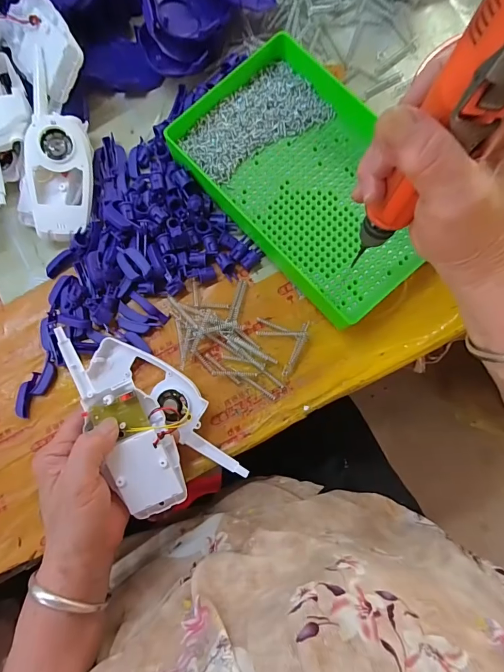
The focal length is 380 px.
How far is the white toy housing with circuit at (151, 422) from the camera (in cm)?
32.2
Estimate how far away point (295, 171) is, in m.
0.335
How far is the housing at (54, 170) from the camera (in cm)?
36.2
